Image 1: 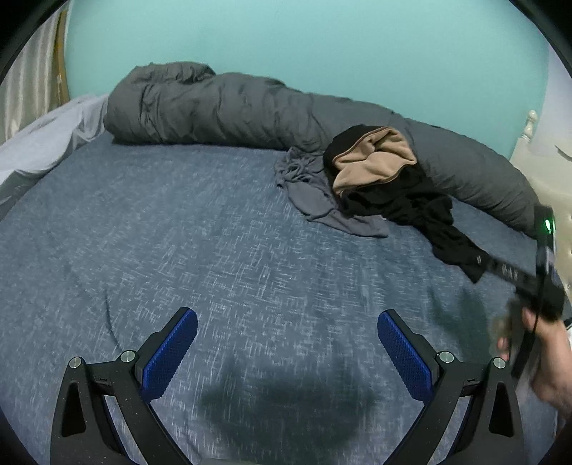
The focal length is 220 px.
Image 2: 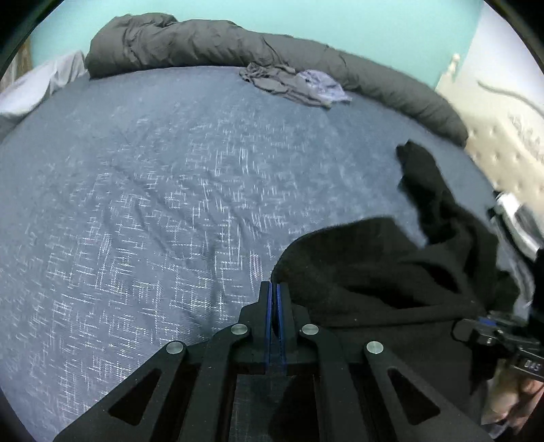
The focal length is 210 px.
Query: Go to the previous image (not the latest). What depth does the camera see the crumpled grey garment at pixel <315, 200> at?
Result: 39.3cm, roughly.
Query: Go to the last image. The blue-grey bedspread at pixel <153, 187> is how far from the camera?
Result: 18.3cm, roughly.
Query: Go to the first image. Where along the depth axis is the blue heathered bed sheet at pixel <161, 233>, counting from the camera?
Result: Around 30.2cm.
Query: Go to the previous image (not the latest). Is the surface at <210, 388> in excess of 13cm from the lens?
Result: Yes
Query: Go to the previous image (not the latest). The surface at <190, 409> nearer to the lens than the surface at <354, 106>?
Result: Yes
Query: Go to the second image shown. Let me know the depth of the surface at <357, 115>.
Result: 49.0cm or so.
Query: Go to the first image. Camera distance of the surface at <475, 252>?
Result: 36.2cm from the camera.
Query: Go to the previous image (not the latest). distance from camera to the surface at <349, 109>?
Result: The surface at <349, 109> sits about 53.7cm away.
